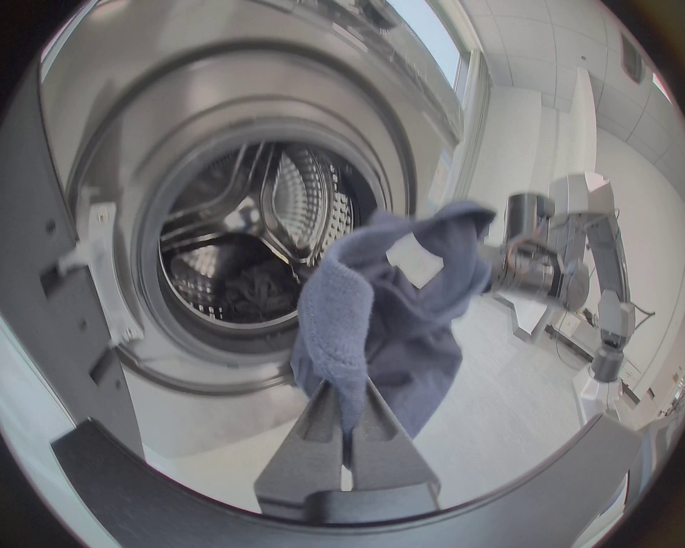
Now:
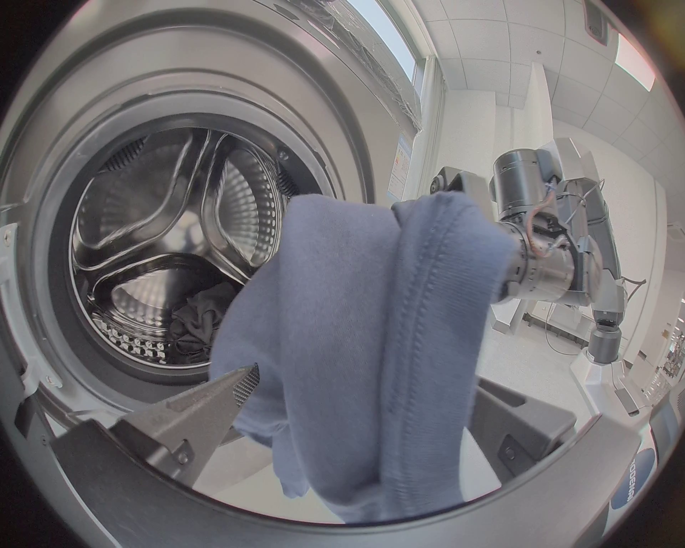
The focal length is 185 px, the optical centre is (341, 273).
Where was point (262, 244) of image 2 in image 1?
[307, 229]
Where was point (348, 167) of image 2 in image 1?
[396, 178]
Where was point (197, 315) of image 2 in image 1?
[254, 286]
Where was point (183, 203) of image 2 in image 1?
[244, 191]
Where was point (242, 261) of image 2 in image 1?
[290, 243]
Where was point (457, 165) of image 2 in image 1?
[499, 163]
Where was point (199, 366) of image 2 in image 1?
[256, 327]
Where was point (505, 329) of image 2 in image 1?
[525, 337]
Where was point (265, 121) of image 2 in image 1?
[340, 145]
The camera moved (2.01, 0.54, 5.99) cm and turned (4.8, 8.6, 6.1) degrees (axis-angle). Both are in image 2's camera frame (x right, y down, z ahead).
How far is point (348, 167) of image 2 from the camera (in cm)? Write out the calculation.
In image 1: (396, 178)
Lens distortion: too large to triangulate
Estimated depth ≈ 20.1 cm
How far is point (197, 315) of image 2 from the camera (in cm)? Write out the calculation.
In image 1: (254, 286)
Lens distortion: too large to triangulate
Estimated depth ≈ 26.3 cm
